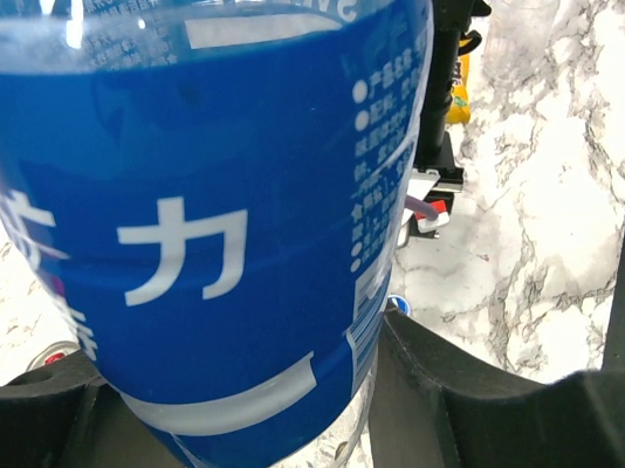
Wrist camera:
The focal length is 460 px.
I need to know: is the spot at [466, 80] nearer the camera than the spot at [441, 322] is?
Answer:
no
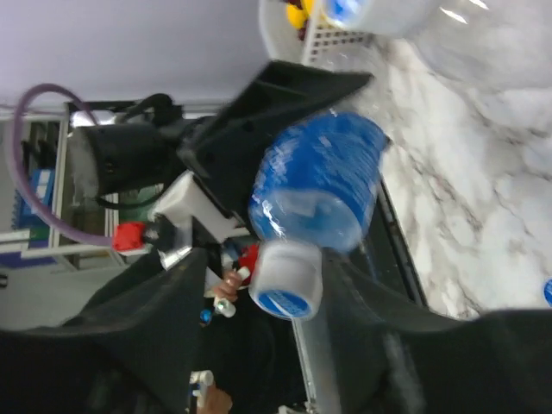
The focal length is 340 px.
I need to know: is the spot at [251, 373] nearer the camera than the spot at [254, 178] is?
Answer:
no
